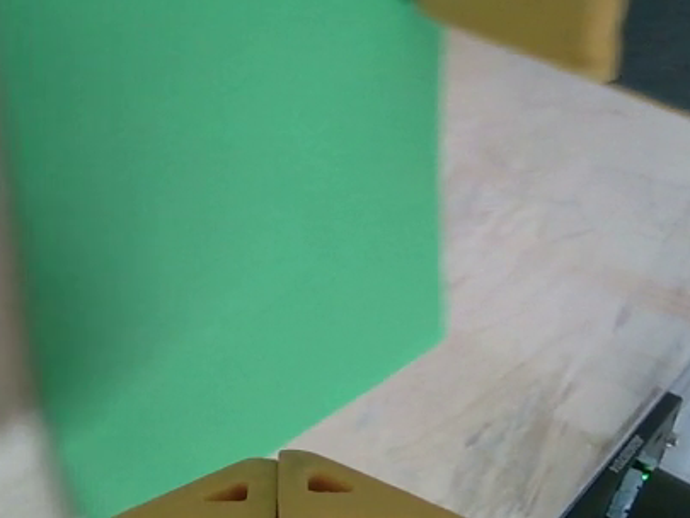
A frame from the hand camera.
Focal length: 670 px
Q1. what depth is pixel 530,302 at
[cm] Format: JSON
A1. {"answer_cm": 23.7}

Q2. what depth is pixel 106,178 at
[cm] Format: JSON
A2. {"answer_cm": 9.1}

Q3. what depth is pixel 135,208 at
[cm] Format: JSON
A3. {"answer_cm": 9.6}

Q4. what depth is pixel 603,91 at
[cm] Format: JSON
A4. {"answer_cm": 22.2}

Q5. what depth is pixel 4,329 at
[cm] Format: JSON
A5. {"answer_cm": 8.6}

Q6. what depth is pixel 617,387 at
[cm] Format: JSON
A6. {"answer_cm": 39.1}

